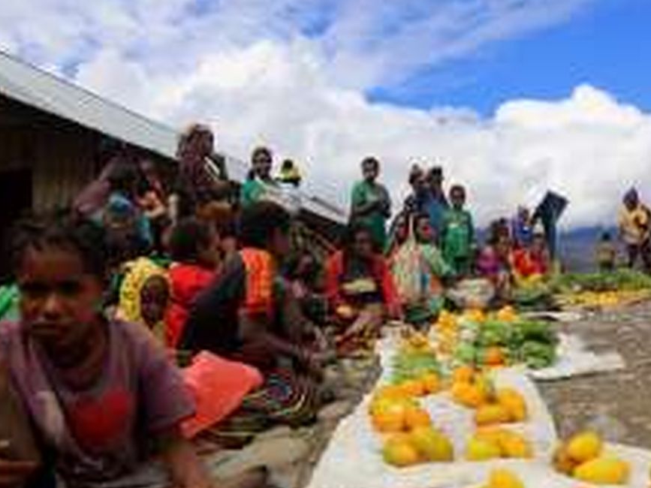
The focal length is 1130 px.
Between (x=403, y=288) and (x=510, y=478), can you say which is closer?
(x=510, y=478)

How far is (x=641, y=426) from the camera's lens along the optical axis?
5571 millimetres

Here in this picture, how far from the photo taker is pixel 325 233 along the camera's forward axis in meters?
21.6

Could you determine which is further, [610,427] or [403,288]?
[403,288]

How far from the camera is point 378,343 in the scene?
9879 mm

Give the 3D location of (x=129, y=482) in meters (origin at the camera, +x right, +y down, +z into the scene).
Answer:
(-0.64, 0.78, 3.76)

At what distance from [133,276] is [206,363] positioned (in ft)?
5.24

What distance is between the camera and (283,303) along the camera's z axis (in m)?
6.96

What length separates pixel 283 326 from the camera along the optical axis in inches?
276

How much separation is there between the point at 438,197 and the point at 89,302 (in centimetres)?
1177

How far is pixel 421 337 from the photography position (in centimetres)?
944

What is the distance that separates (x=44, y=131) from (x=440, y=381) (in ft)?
24.9

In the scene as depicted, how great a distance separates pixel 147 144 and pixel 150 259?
676 cm

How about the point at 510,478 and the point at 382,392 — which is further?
the point at 382,392

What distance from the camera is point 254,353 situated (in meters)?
6.49

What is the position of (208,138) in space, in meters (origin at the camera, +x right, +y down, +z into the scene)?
(-0.98, -0.88, 9.52)

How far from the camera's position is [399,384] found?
7065mm

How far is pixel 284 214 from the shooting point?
6787 mm

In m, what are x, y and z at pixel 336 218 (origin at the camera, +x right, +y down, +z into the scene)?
(0.22, -0.49, 22.32)

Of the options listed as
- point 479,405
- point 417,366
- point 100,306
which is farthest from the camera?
point 417,366

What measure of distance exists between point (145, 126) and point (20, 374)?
14400mm

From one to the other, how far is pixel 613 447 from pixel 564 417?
1422 mm

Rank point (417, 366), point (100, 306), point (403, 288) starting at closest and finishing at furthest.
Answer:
point (100, 306) → point (417, 366) → point (403, 288)
